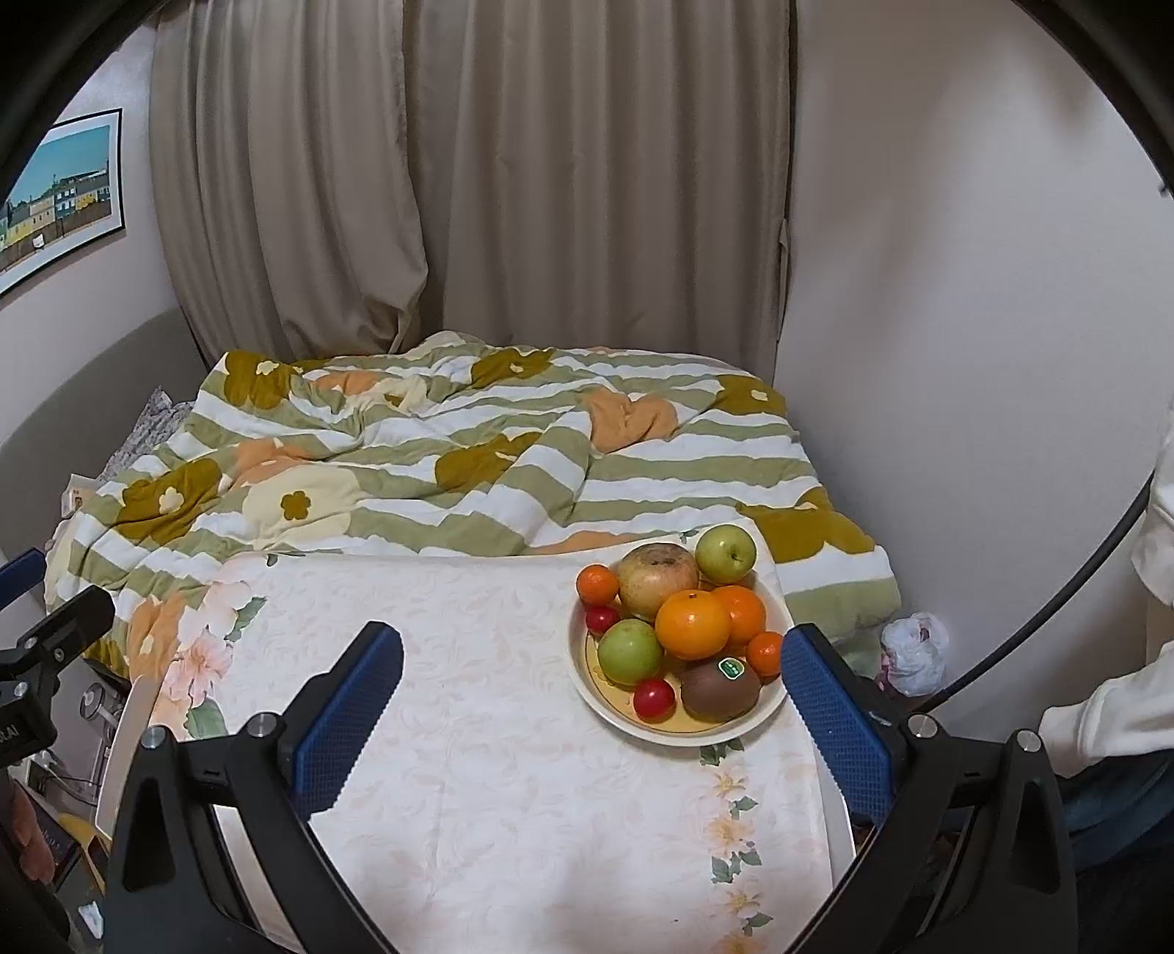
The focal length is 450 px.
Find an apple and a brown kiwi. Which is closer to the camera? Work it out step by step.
Apple: pixel (727, 551), depth ≈ 37.2 cm
Brown kiwi: pixel (719, 690), depth ≈ 30.7 cm
Compare the depths: 30.7 < 37.2
Closer to the camera: brown kiwi
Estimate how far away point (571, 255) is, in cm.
126.2
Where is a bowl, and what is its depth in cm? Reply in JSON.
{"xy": [605, 697], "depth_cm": 33.9}
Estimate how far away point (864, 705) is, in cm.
7.2
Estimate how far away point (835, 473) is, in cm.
103.4
